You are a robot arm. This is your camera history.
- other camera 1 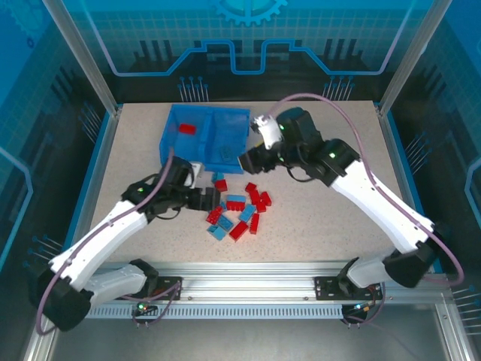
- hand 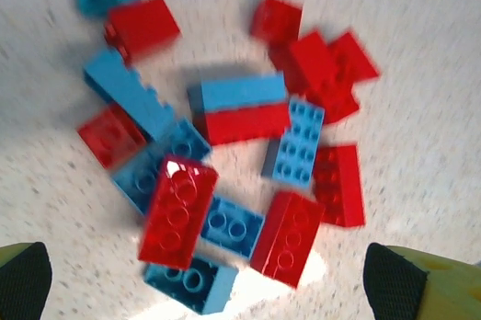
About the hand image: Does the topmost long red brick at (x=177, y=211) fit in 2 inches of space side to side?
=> Yep.
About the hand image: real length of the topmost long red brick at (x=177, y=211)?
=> 2.6 inches.
